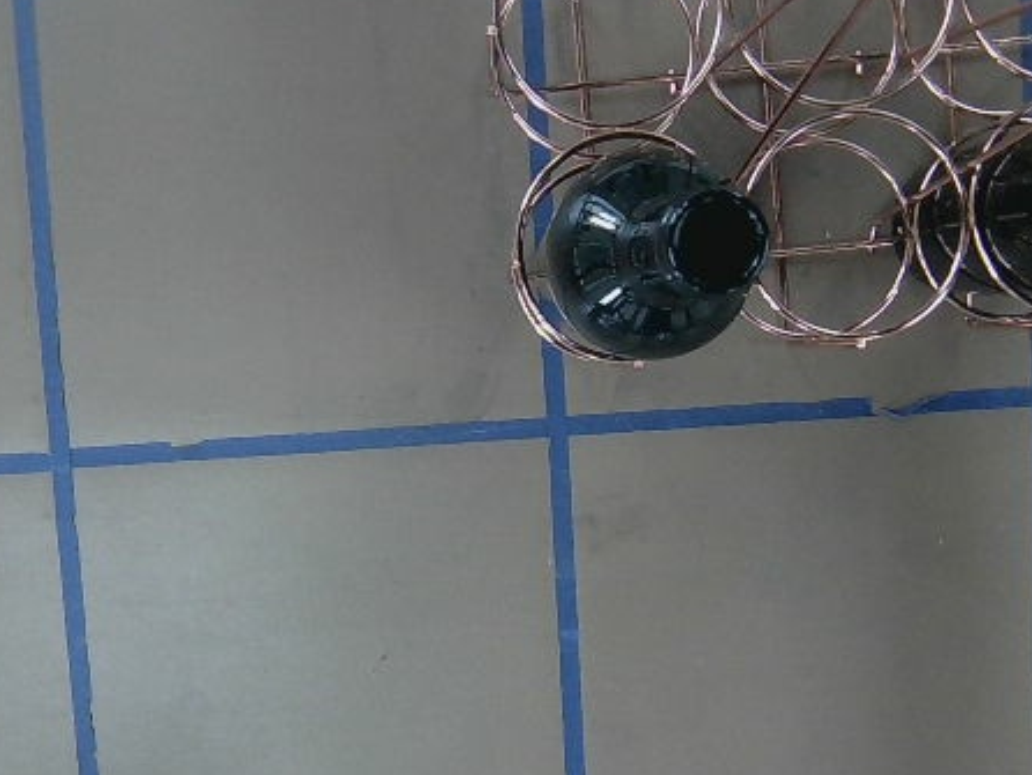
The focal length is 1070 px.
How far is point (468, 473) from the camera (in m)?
0.521
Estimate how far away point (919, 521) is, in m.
0.522
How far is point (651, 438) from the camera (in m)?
0.519
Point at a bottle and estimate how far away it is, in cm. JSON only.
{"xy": [653, 248], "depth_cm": 29.2}
